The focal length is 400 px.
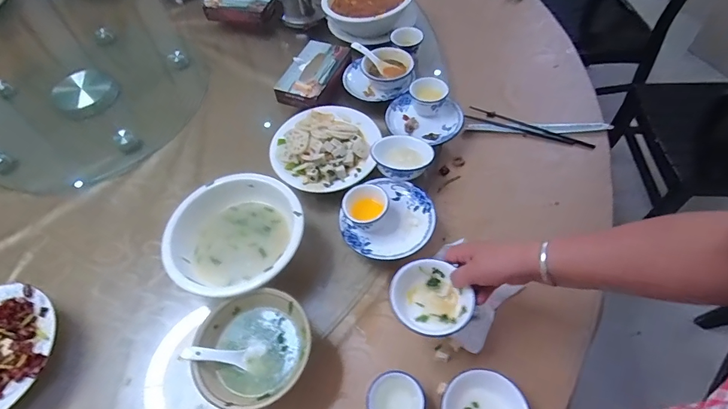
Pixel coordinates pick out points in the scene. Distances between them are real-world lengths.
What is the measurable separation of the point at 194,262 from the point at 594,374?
124.0cm

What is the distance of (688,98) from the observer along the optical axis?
1.275 meters

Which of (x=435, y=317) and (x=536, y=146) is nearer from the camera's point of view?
(x=435, y=317)

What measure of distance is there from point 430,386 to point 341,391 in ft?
0.432

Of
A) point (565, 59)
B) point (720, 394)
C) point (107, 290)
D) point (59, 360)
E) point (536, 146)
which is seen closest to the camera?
point (720, 394)

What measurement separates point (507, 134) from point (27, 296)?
36.06 inches

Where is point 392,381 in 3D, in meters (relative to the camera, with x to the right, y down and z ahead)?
(0.041, 0.257, 0.579)

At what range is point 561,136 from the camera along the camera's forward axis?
82.2cm

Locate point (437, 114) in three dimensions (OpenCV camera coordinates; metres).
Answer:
(0.150, -0.184, 0.817)

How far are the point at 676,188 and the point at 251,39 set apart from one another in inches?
49.43

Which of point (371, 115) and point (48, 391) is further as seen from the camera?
point (371, 115)

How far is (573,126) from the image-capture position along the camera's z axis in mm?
819

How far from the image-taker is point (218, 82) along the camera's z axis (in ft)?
3.417

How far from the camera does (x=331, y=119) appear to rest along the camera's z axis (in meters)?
0.832

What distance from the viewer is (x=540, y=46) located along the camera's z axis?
3.377ft

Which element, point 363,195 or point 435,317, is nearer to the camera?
point 435,317

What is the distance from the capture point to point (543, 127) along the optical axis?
0.833m

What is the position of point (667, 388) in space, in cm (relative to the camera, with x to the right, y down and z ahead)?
(90.4, 54.9, 119.2)

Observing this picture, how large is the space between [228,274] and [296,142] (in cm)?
27.3

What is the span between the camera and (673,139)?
3.993 feet

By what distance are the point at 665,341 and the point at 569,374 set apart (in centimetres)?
87.8

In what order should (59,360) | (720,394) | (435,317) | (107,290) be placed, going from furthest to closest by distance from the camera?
(107,290) → (59,360) → (435,317) → (720,394)

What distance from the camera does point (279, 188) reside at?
676mm
